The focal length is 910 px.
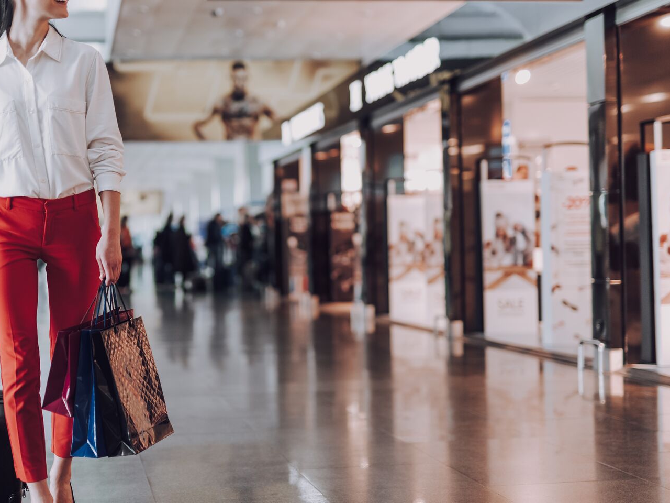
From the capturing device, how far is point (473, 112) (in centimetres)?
905

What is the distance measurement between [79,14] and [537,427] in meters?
11.3

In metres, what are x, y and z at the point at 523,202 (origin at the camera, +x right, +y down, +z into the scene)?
(1.83, -0.48, 9.02)

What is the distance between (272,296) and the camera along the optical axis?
16602 mm

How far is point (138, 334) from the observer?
2.44 metres

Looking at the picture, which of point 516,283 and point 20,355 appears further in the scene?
point 516,283

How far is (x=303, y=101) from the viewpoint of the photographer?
1378 centimetres

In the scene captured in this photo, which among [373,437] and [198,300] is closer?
[373,437]

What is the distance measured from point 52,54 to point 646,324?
5.28 m

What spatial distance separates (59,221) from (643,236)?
518cm

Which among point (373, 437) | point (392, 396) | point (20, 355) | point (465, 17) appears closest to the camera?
point (20, 355)

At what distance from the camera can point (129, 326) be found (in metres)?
2.39

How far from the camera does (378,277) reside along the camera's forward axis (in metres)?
11.8

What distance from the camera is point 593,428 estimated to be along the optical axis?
4331 mm

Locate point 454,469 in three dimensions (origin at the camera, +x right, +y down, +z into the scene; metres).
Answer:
(0.45, 0.82, 3.47)

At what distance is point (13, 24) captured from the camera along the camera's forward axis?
94.2 inches

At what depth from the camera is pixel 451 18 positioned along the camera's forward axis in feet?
28.0

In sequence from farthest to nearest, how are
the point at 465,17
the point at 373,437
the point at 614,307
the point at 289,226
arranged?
the point at 289,226 → the point at 465,17 → the point at 614,307 → the point at 373,437

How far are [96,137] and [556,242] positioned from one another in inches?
245

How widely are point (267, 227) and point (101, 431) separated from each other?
16169 millimetres

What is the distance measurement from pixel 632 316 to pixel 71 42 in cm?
513

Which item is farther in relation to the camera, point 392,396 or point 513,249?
point 513,249

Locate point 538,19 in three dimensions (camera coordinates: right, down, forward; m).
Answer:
(1.59, -1.81, 7.22)
